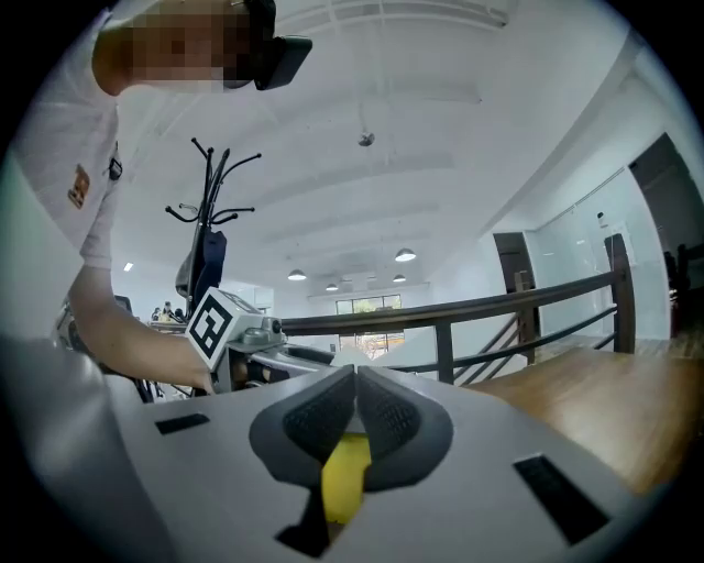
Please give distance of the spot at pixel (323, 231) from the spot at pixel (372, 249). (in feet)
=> 5.5 ft
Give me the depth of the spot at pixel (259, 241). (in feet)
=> 15.6 ft
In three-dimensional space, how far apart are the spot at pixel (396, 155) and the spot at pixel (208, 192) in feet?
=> 11.0 ft
